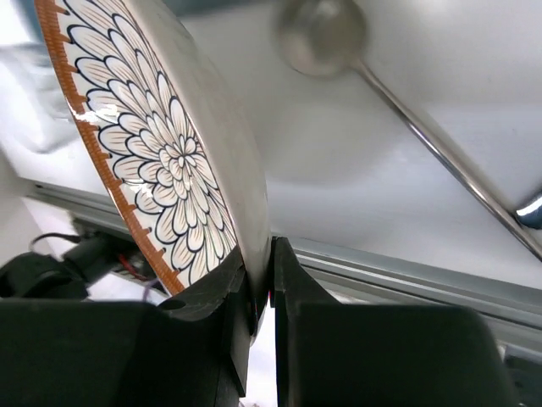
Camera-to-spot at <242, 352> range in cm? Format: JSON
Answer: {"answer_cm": 10.5}
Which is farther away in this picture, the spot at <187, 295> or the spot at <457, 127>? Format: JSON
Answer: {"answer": "spot at <457, 127>"}
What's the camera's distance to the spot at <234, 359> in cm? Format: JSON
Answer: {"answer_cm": 8.5}
